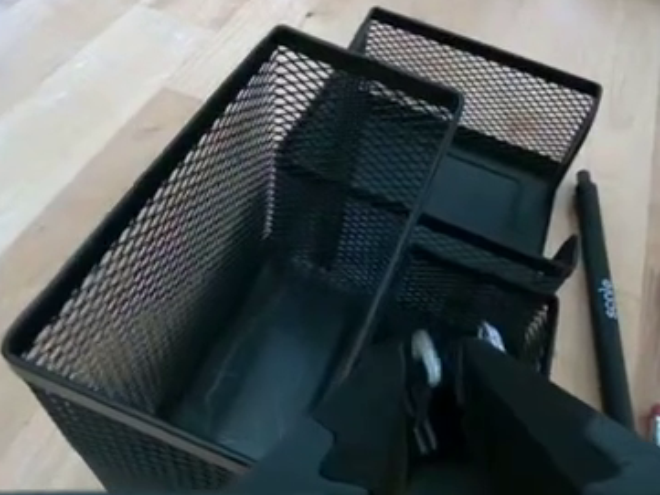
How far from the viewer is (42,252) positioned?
0.222 m

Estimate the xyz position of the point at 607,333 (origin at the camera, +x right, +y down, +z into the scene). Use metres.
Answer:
(0.106, 0.033, 0.218)

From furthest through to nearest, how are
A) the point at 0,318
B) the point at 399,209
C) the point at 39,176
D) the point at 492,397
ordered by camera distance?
the point at 39,176 > the point at 0,318 > the point at 399,209 > the point at 492,397

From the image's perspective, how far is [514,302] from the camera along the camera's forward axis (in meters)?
0.195

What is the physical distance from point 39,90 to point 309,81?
0.168m

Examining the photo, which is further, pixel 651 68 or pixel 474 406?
pixel 651 68

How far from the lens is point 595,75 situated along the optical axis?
0.328 metres

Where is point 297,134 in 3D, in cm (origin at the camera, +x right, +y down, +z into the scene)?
(-0.9, -3.3, 17.7)

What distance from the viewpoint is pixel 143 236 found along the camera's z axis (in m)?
0.125

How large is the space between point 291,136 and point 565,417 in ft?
0.415

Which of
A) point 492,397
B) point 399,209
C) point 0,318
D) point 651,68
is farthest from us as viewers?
point 651,68

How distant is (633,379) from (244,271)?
15.0 cm

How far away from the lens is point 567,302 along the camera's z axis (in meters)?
0.233

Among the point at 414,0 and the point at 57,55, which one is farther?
the point at 414,0

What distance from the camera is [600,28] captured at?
35.9 centimetres

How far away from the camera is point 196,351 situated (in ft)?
0.616

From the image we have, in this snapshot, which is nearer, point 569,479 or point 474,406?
point 569,479

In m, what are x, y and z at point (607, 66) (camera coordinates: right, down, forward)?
(0.163, -0.106, 0.335)

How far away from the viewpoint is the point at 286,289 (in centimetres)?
21.7

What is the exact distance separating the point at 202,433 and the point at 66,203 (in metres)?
0.111

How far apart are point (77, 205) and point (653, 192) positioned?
258 millimetres

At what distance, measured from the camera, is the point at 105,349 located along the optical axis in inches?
4.93

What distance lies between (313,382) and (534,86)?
0.142 metres
